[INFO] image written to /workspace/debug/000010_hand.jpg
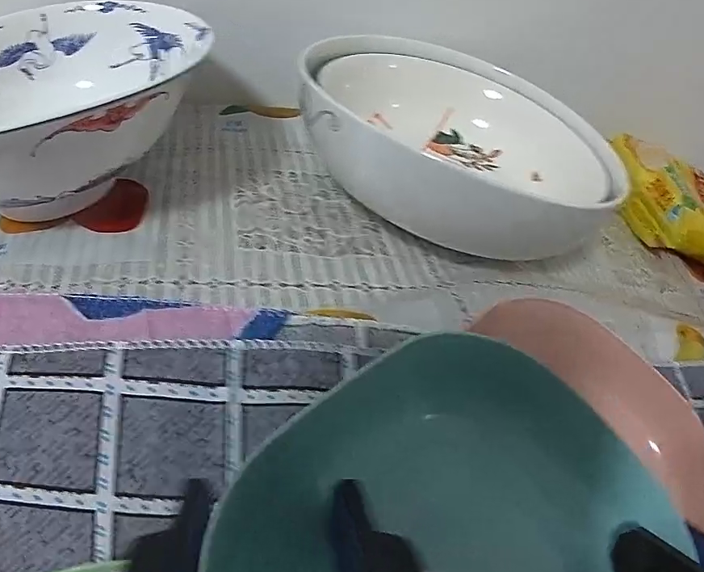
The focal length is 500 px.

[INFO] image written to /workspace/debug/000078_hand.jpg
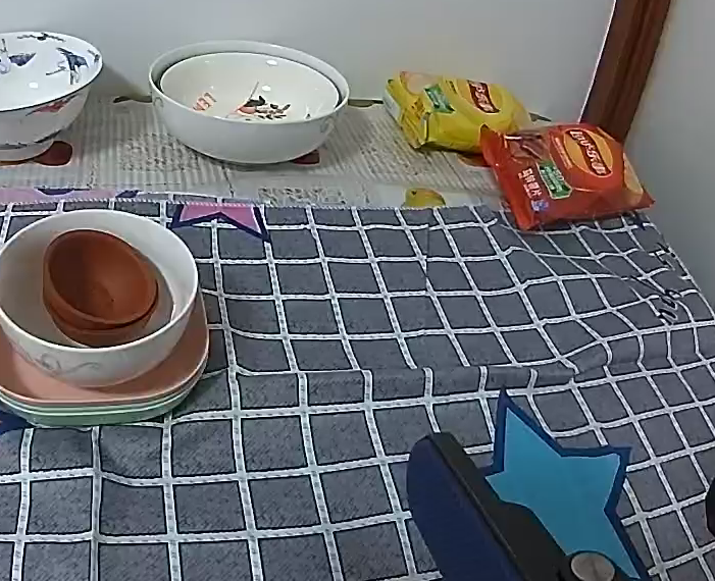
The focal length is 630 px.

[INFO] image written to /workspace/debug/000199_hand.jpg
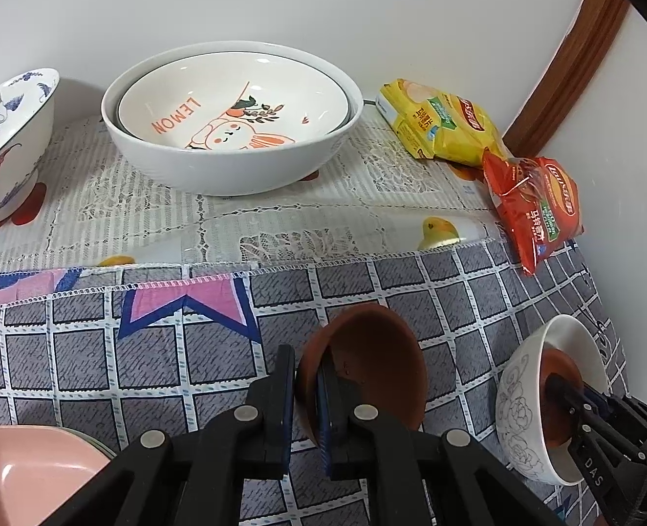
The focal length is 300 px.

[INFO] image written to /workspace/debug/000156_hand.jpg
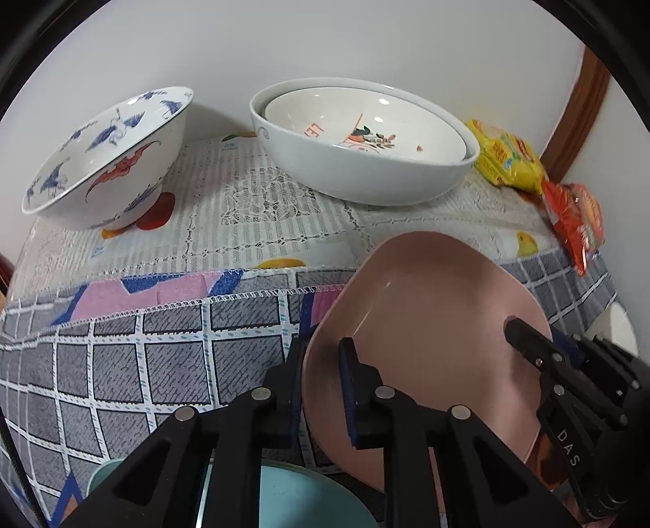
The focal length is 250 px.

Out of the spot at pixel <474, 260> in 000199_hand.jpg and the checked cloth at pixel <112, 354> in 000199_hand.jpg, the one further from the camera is the spot at pixel <474, 260> in 000199_hand.jpg.
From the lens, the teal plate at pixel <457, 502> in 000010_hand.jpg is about 12.6 centimeters away.
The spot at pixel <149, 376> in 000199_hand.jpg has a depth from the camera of 13.2 centimeters.
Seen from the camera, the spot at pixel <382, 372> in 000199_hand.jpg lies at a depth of 12.8 centimeters.
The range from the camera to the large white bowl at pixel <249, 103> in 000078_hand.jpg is 64.7 centimeters.
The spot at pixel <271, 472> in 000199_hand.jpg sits 5.9 centimeters from the camera.
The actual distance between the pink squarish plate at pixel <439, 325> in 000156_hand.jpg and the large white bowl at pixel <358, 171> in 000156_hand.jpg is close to 10.3 centimeters.
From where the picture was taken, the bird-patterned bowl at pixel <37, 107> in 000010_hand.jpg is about 25.1 centimeters away.
